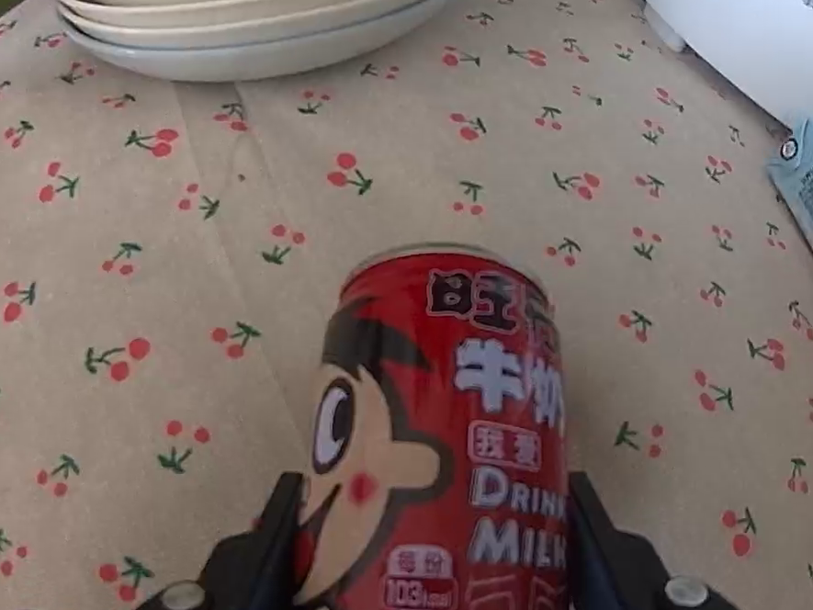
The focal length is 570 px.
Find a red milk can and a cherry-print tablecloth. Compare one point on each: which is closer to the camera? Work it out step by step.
Red milk can: at (437, 493), depth ≈ 8.2 cm
Cherry-print tablecloth: at (86, 282), depth ≈ 13.5 cm
Comparison: 8.2 < 13.5
Closer: red milk can
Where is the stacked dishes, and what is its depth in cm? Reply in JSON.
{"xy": [270, 8], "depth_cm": 13.5}
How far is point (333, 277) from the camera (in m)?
0.152
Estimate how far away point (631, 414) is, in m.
0.146
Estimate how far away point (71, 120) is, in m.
0.154
